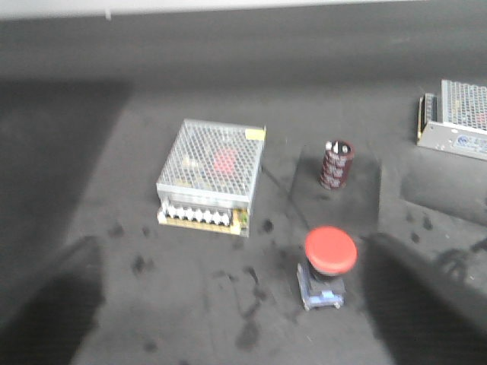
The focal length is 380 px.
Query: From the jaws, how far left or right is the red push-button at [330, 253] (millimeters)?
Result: In the left-right direction, the red push-button at [330, 253] is displaced from the claw by 74 millimeters to the right.
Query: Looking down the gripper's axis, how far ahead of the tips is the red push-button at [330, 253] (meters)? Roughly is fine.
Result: To be level with the red push-button at [330, 253], the gripper must still advance 0.14 meters.
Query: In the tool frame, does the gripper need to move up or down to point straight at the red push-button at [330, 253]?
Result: For pointing at the red push-button at [330, 253], the required vertical shift in the tool frame is down.
